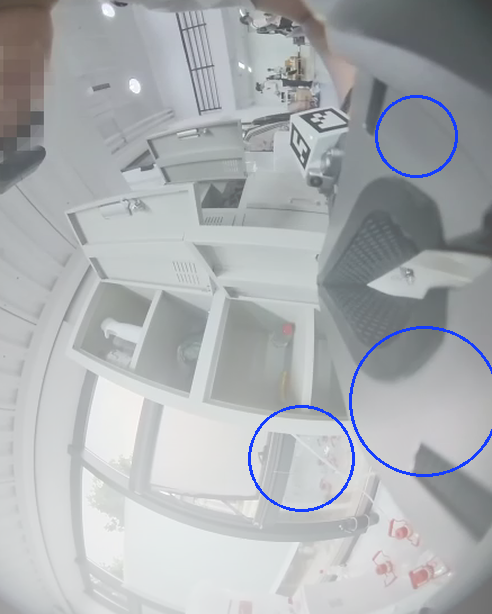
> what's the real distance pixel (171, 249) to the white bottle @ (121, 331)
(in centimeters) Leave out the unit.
34.4
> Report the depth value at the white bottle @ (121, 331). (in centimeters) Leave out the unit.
47.2
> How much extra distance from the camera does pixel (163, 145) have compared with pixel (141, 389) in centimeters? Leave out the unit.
15.1
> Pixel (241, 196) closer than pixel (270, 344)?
Yes.
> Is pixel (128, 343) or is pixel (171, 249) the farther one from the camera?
pixel (128, 343)
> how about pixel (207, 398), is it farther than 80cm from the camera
No.
